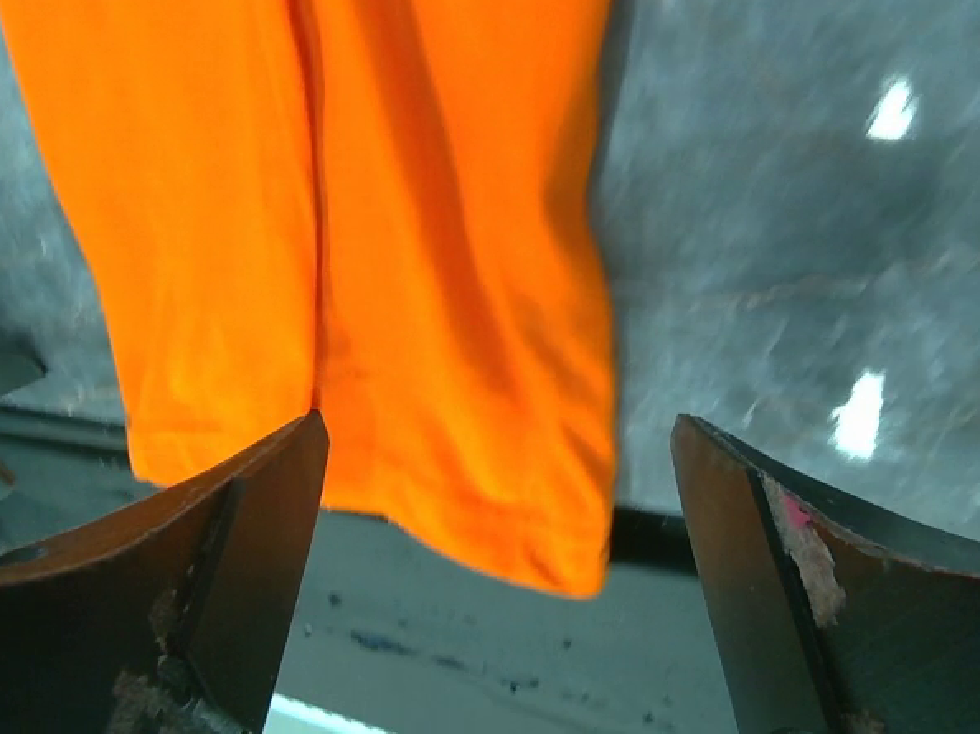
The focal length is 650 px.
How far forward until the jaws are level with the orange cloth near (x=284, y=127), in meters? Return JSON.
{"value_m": 0.075}
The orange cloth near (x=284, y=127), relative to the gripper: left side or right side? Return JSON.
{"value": "left"}
